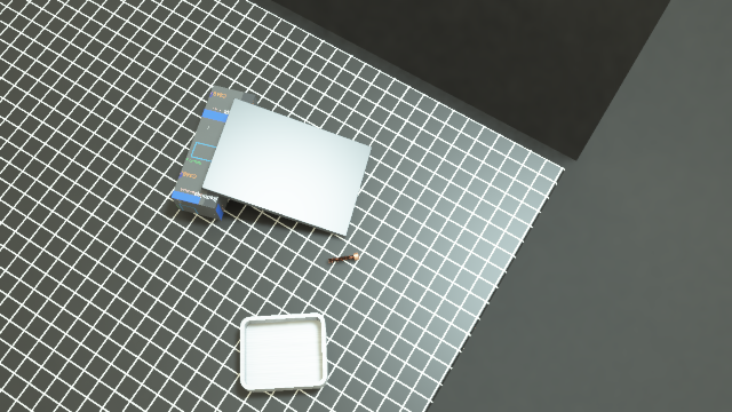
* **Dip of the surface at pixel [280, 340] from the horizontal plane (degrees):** 0 degrees
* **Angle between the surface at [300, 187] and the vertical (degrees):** 75 degrees
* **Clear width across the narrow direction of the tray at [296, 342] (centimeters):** 6.3 cm
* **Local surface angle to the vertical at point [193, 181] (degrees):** 90 degrees
